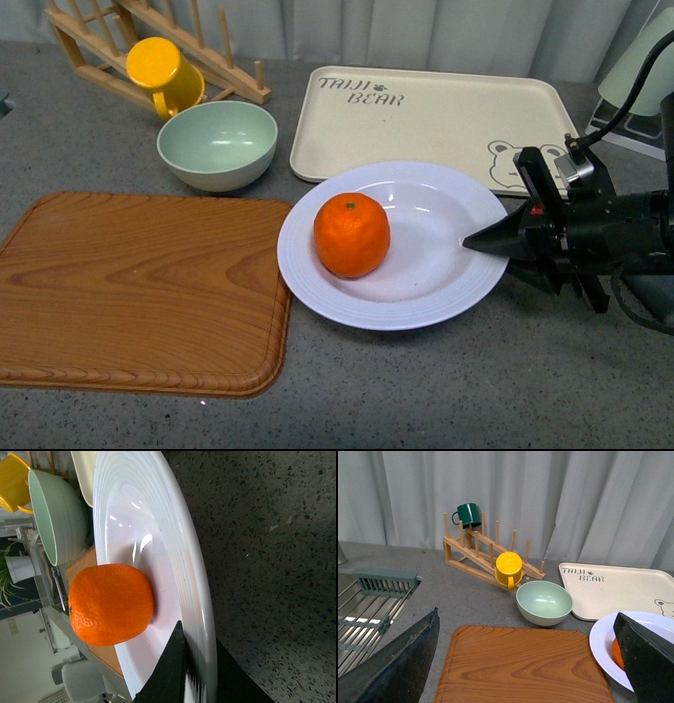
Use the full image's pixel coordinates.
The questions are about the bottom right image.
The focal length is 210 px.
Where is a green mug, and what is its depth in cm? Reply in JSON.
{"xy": [468, 514], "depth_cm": 69.1}
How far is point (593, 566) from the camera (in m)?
0.757
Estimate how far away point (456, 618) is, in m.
0.509
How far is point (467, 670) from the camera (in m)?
0.386
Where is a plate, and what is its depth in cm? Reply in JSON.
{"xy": [603, 646], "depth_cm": 43.2}
